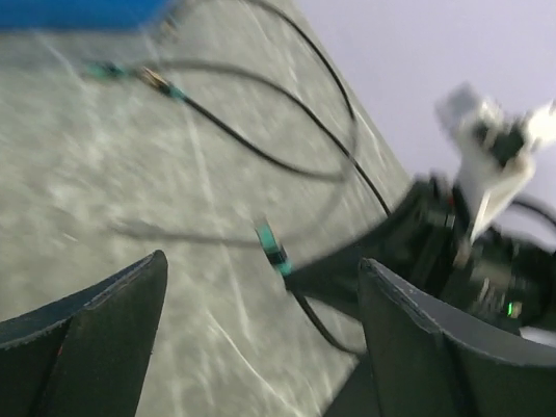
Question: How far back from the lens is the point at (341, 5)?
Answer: 741 millimeters

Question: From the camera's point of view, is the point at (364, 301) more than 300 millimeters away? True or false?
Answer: False

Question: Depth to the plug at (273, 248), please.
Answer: 284 millimeters

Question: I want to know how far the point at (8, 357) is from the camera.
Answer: 63 millimeters

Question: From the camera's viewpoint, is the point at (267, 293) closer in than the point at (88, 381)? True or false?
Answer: False

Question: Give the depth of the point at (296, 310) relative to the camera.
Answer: 426 millimeters

